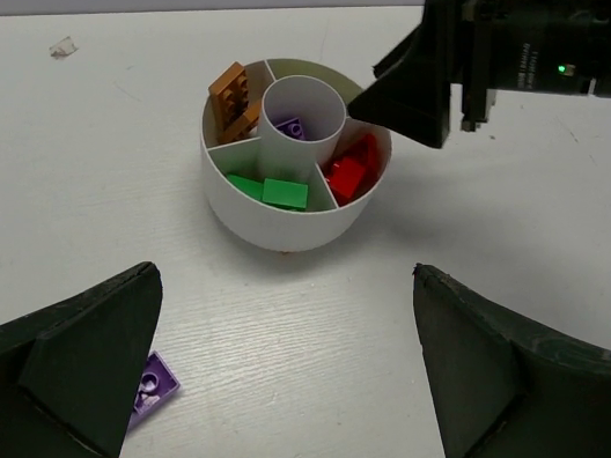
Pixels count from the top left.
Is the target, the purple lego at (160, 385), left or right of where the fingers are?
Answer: Hmm, left.
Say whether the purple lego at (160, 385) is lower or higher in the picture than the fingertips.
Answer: The purple lego at (160, 385) is lower in the picture.
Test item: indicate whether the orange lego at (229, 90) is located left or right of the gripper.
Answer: Left!
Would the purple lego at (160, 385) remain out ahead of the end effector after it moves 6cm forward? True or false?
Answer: False.
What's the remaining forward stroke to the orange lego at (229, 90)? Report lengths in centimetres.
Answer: The orange lego at (229, 90) is 21.2cm ahead.
